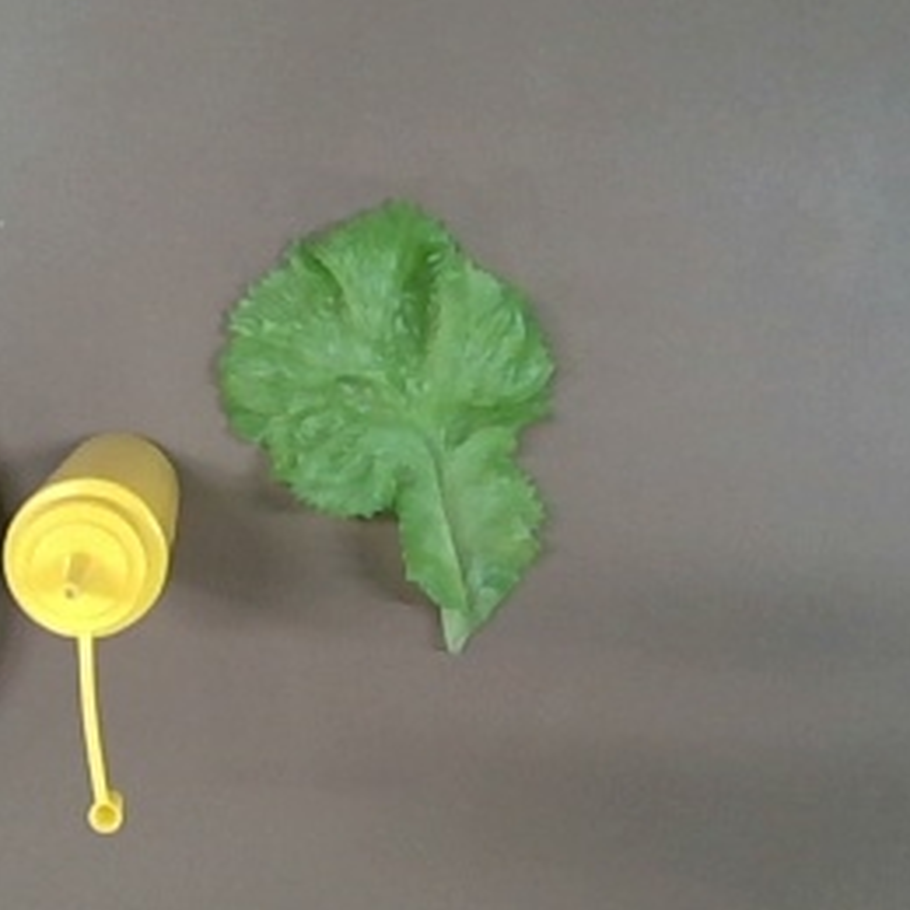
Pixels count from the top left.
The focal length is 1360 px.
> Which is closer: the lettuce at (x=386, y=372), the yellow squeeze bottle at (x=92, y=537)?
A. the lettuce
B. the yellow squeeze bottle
B. the yellow squeeze bottle
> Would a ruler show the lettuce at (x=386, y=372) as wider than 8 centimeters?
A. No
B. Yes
B. Yes
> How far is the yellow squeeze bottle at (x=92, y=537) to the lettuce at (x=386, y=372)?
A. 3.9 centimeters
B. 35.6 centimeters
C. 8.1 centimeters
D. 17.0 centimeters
D. 17.0 centimeters
